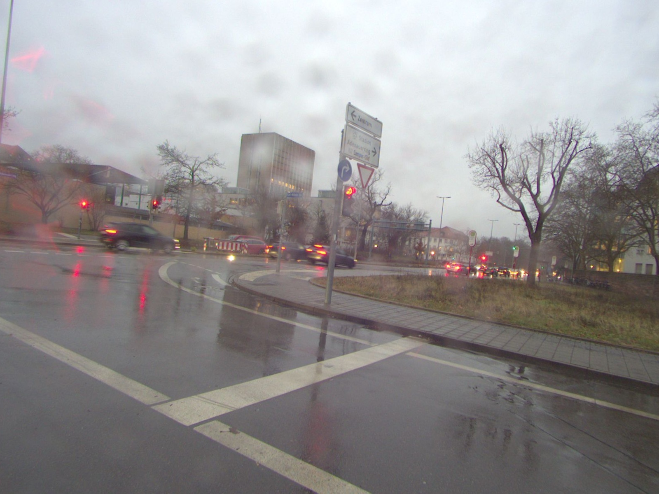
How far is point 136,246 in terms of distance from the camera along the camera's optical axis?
74.8 feet

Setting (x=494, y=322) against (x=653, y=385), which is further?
(x=494, y=322)

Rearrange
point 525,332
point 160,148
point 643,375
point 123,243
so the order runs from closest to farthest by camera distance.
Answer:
point 643,375 → point 525,332 → point 123,243 → point 160,148

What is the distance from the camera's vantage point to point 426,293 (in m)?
14.3

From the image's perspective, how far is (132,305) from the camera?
26.5 ft

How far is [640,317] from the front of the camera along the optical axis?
1270 centimetres

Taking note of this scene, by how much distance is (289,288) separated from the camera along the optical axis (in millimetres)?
13312

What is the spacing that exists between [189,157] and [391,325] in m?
53.5

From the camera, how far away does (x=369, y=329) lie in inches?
350

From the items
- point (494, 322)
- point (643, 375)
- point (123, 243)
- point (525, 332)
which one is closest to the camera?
point (643, 375)

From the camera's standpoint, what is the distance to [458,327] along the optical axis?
375 inches

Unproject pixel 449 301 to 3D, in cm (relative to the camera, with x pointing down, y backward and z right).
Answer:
(169, -1296, 387)

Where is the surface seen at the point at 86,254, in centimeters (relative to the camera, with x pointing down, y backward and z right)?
(29, -1704, -991)

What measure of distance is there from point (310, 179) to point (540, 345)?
686 cm

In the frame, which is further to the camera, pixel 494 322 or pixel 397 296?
pixel 397 296

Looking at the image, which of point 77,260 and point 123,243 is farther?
point 123,243

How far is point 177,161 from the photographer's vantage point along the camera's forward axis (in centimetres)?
5398

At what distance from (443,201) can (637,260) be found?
103 ft

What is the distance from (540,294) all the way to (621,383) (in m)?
13.7

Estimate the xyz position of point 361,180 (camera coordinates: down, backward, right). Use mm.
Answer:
(-1805, -11488, 904)

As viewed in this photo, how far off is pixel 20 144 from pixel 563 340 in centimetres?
1446

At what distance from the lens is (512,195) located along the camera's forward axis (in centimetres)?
2490

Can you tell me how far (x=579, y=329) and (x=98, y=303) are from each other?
1127cm
